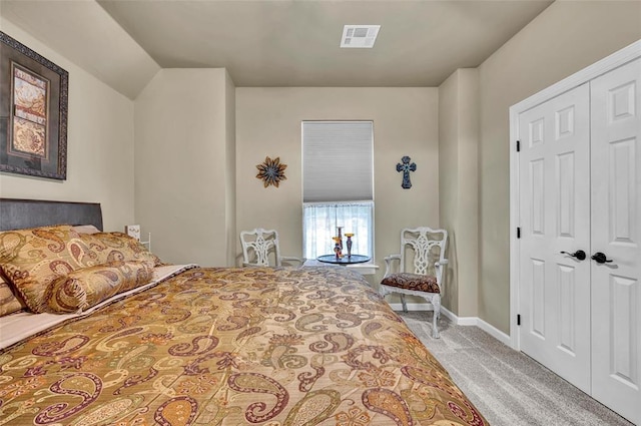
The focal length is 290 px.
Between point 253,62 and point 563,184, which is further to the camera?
point 253,62

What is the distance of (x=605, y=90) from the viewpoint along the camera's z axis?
1.94 metres

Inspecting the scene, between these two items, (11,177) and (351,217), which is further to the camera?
(351,217)

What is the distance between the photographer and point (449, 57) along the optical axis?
3145 millimetres

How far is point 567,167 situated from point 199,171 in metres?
3.41

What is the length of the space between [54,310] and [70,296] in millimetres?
94

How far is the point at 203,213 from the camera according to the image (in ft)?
10.9

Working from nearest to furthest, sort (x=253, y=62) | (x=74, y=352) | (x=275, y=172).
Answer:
1. (x=74, y=352)
2. (x=253, y=62)
3. (x=275, y=172)

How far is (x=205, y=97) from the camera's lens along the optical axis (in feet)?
10.9

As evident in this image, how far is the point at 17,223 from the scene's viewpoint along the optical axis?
187cm

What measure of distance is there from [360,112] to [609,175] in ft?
8.70

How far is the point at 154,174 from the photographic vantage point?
130 inches

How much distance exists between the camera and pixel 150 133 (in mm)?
3316

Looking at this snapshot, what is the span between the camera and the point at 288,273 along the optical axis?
2.22m

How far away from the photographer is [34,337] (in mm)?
1071

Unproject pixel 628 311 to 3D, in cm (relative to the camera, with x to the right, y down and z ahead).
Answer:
(190, 61, 182)

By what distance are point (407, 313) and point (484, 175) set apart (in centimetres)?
190

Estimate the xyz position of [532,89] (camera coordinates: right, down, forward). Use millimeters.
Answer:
(1854, -1078, 2578)

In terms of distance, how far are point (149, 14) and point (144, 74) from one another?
3.01ft

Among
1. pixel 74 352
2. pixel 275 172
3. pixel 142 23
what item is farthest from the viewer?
pixel 275 172

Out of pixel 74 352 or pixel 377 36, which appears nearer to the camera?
pixel 74 352

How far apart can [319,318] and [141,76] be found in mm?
3289

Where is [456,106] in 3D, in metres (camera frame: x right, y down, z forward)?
(1.60, -1.25, 3.46)
